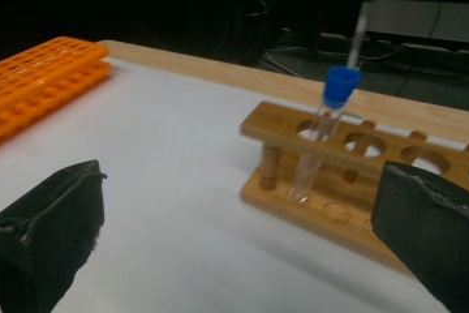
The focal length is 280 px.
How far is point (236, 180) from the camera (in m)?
0.269
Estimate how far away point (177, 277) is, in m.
0.207
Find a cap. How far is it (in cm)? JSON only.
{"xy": [343, 76], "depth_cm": 15.1}
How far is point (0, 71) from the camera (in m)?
0.394
